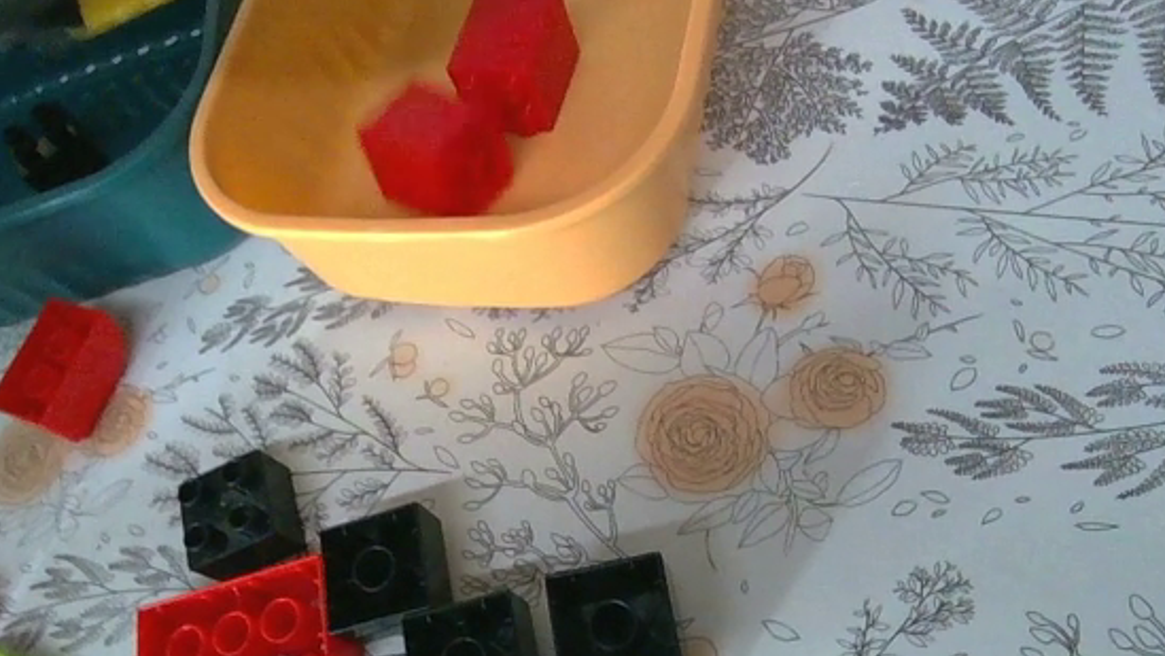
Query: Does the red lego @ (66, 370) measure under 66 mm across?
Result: Yes.
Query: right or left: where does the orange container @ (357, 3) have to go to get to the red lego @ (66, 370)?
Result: Left.
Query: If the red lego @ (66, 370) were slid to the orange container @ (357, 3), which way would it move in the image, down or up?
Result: Up.
